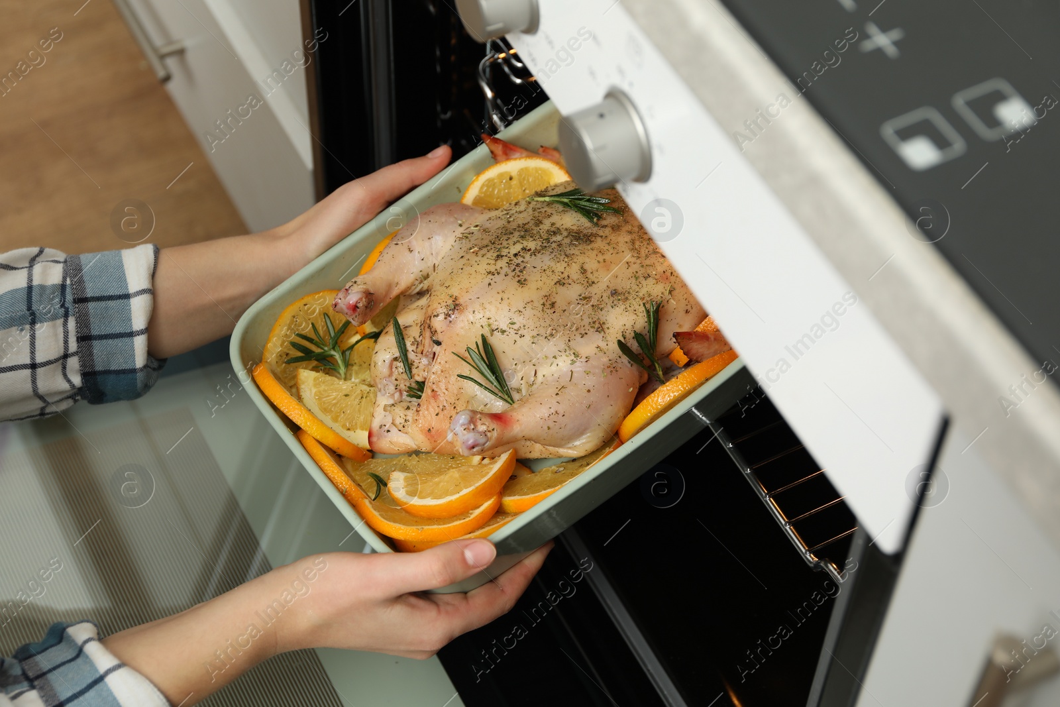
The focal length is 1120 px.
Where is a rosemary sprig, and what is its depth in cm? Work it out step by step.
Pixel: (580, 203)
Opposite edges: (528, 196), (621, 212)
Apparent span = sqrt((621 - 528)^2 + (212 - 196)^2) = 94 px
Real span: about 5.9 cm
Distance = focal length * real span / apparent span = 1120 * 5.9 / 94 = 70.3 cm
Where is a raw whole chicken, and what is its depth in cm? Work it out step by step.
Pixel: (523, 319)
Opposite edges: (373, 367), (682, 281)
Apparent span = sqrt((682 - 373)^2 + (367 - 281)^2) = 321 px
Real span: about 19.7 cm
Distance = focal length * real span / apparent span = 1120 * 19.7 / 321 = 68.7 cm
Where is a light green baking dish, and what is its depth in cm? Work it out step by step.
Pixel: (570, 493)
Opposite edges: (315, 260), (637, 476)
Apparent span = sqrt((637 - 315)^2 + (476 - 260)^2) = 388 px
Real span: about 22.8 cm
Distance = focal length * real span / apparent span = 1120 * 22.8 / 388 = 65.8 cm
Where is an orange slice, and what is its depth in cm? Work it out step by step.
Pixel: (387, 508)
Opposite edges: (298, 440), (472, 531)
Apparent span = sqrt((472 - 298)^2 + (531 - 440)^2) = 196 px
Real span: about 11.4 cm
Distance = focal length * real span / apparent span = 1120 * 11.4 / 196 = 65.1 cm
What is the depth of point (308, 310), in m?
0.716
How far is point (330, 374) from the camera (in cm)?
73.4
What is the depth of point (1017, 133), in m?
0.370
